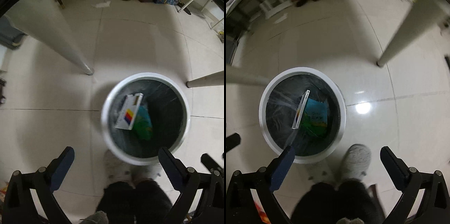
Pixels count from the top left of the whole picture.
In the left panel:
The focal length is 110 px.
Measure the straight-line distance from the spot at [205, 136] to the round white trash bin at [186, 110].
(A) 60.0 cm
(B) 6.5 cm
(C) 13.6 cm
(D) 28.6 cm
(A)
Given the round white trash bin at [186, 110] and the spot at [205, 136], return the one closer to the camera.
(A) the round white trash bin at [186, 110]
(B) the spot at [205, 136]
(A)
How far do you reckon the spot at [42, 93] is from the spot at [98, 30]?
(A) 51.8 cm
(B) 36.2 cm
(A)
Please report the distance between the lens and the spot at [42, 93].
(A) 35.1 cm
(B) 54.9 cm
(B)
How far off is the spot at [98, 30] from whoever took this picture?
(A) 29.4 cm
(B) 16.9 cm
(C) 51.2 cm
(C)
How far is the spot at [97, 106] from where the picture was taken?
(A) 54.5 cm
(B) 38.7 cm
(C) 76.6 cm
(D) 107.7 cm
(A)
